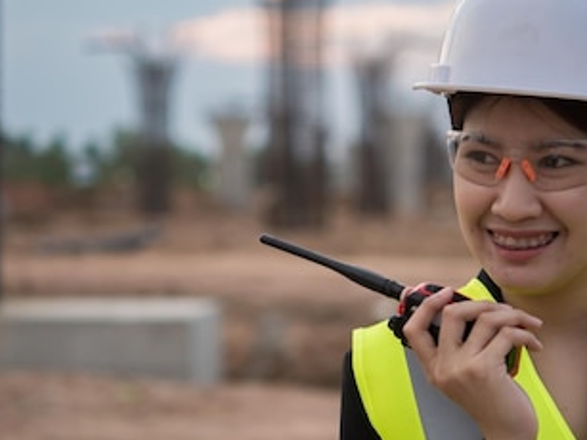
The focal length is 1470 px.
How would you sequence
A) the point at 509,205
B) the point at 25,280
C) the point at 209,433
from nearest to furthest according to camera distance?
the point at 509,205 → the point at 209,433 → the point at 25,280

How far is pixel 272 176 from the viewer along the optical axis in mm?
27103

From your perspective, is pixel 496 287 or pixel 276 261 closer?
pixel 496 287

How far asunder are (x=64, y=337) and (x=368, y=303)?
386cm

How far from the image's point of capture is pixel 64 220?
35057 millimetres

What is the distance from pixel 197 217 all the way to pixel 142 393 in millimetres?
27076

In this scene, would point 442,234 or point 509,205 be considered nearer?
point 509,205

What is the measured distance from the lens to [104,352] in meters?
11.2

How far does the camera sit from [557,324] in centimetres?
200

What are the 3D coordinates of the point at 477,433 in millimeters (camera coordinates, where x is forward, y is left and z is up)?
(1859, -233, -270)

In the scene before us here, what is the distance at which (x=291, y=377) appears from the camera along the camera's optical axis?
12553 mm

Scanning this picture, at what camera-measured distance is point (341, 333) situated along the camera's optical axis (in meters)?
13.3

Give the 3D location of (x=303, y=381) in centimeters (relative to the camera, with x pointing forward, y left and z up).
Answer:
(1243, -8, -137)

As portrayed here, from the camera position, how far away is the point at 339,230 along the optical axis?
2810 centimetres

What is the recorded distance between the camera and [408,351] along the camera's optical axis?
1915 mm

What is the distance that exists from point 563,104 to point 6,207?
3597 centimetres

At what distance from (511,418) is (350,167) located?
1998 inches

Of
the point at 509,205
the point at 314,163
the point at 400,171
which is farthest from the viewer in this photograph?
the point at 400,171

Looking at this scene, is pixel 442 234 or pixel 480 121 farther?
pixel 442 234

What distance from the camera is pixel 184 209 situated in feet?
135

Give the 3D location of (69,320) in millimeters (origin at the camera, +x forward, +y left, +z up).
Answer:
(11205, 1704, -765)

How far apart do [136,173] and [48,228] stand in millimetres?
7971

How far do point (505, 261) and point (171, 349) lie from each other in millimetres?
9525
